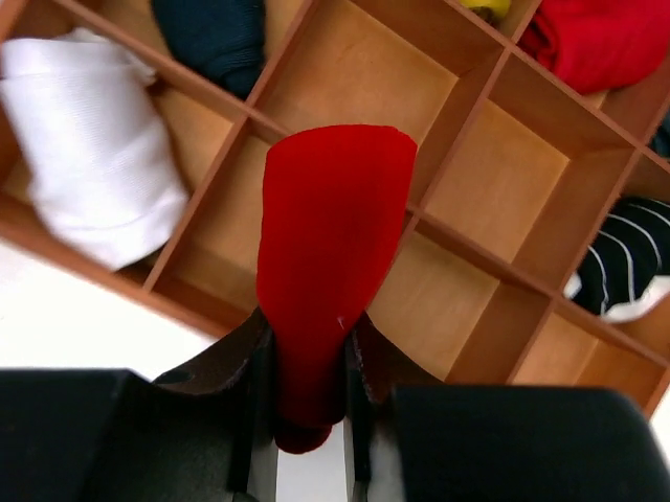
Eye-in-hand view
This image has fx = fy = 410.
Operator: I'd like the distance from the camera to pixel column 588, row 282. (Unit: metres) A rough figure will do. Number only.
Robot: 0.21
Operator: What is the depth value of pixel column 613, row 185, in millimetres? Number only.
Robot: 199
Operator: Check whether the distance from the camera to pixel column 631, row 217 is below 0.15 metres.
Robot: Nope
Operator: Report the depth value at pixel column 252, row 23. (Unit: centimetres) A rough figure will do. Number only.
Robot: 17
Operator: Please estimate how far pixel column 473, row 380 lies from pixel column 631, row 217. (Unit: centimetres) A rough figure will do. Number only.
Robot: 12
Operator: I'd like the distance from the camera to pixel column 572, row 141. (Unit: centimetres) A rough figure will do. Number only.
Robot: 22
